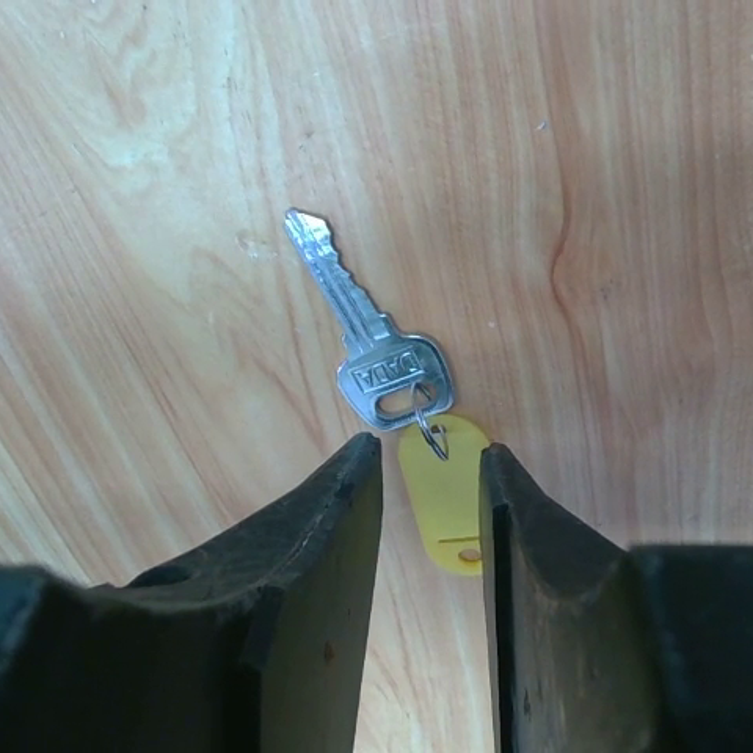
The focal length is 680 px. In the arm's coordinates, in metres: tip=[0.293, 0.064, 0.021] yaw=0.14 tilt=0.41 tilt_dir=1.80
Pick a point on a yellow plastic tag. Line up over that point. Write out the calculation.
Yellow plastic tag: pixel (440, 479)
Going straight down, the gripper lands at: (430, 432)
Gap right in the image ≈ 0.001 m
Gap up in the image ≈ -0.013 m
Image right, in the arm's axes = (cos(yaw), sin(yaw)) = (cos(0.14), sin(0.14)) = (0.990, 0.140)
Image up, in the arm's axes = (-sin(yaw), cos(yaw)) = (-0.140, 0.990)
Move = gap right * image right + gap up * image up = 0.001 * (0.990, 0.140) + (-0.013) * (-0.140, 0.990) = (0.003, -0.013) m
New position = tip + move = (0.293, 0.064) + (0.003, -0.013) = (0.296, 0.051) m
Distance to move = sqrt(0.003^2 + (-0.013)^2) = 0.013 m
Already lined up (within 0.02 m)? 0.013 < 0.02, so yes
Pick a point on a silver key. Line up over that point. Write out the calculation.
Silver key: pixel (394, 364)
Going straight down, the gripper lands at: (430, 432)
Gap right in the image ≈ -0.008 m
Gap up in the image ≈ 0.018 m
Image right, in the arm's axes = (cos(yaw), sin(yaw)) = (cos(0.14), sin(0.14)) = (0.990, 0.140)
Image up, in the arm's axes = (-sin(yaw), cos(yaw)) = (-0.140, 0.990)
Move = gap right * image right + gap up * image up = -0.008 * (0.990, 0.140) + 0.018 * (-0.140, 0.990) = (-0.010, 0.017) m
New position = tip + move = (0.293, 0.064) + (-0.010, 0.017) = (0.283, 0.081) m
Distance to move = sqrt((-0.010)^2 + 0.017^2) = 0.01972 m
Already lined up (within 0.02 m)? 0.01972 < 0.02, so yes
